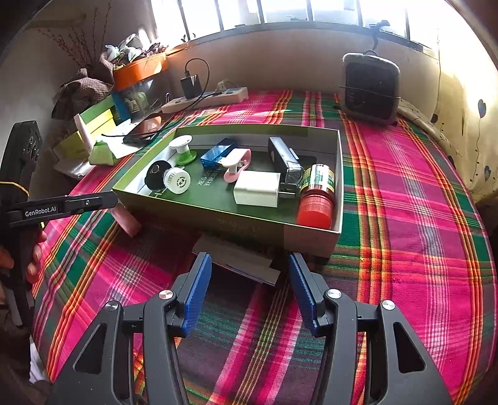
Could you tell me the width of the white charger cube in cm? Use a full sentence.
The breadth of the white charger cube is about 4.0 centimeters.
Could you figure out which of the box @ column 203, row 208 and the white charger cube is farther away? Use a full sentence.
Of the box @ column 203, row 208 and the white charger cube, the one sitting further away is the white charger cube.
